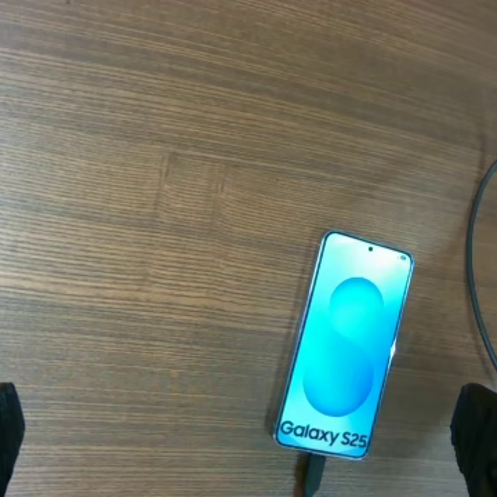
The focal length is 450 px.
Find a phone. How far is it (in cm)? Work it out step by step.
Pixel: (347, 336)
Opposite edges: (318, 452), (371, 241)
Size in pixels = sqrt((371 - 318)^2 + (452 - 241)^2) = 218 px
Real size ≈ 14.5 cm
Depth = focal length * real size / size in pixels = 450 * 14.5 / 218 = 29.9 cm
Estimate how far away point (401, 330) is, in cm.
32.1
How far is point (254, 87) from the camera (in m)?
0.295
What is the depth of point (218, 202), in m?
0.288
